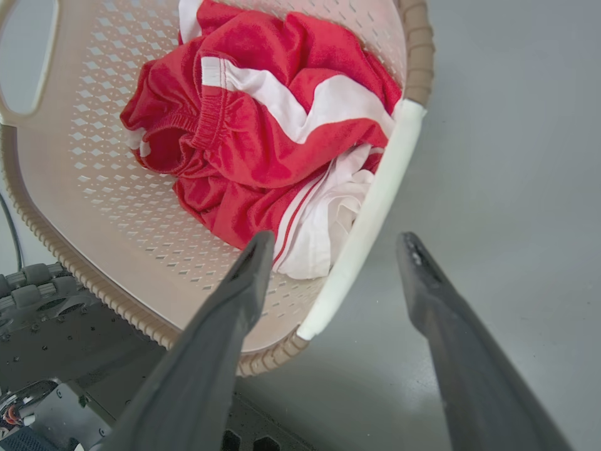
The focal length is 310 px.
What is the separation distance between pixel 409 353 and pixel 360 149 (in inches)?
8.21

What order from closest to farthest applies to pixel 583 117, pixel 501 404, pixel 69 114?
pixel 501 404, pixel 583 117, pixel 69 114

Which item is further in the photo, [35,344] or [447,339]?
[35,344]

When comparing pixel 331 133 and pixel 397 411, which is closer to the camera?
pixel 331 133

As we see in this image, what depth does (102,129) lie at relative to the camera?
1.109 ft

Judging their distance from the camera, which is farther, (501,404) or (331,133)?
(331,133)

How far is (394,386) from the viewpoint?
0.311m

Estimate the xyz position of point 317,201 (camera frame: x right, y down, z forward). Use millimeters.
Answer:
(15, -21, 257)

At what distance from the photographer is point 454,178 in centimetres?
27.5

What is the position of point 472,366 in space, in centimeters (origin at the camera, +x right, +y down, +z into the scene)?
(3.6, 2.9, 6.1)

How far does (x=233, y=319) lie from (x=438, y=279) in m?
0.056

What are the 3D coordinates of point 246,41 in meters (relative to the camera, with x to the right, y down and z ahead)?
(-0.045, -0.157, 0.263)

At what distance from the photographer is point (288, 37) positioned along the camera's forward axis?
0.254 m

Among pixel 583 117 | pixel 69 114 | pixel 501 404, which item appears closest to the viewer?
pixel 501 404

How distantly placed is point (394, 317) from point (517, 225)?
145 mm

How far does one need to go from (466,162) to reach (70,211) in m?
0.354

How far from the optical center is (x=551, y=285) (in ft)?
0.820

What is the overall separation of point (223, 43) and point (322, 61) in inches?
3.55

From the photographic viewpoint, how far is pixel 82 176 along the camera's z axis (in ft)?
1.049

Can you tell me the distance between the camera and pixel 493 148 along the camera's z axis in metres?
0.260

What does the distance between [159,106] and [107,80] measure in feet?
0.172

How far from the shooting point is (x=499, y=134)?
0.256m

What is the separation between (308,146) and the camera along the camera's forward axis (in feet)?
0.799
